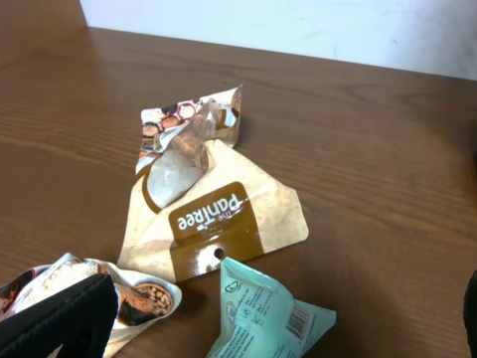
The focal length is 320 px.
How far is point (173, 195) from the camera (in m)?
0.296
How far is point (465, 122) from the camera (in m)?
0.424
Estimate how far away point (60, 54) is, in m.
0.547
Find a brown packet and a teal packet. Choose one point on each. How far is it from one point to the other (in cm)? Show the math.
Brown packet: pixel (214, 210), depth ≈ 26.3 cm
Teal packet: pixel (273, 326), depth ≈ 18.4 cm
Offset in the image plane ≈ 7.6 cm
Depth offset = 26.3 - 18.4 = 7.9 cm
Total distance = √(offset in the image plane² + depth offset²) = √(7.6² + 7.9²) = 11.0 cm
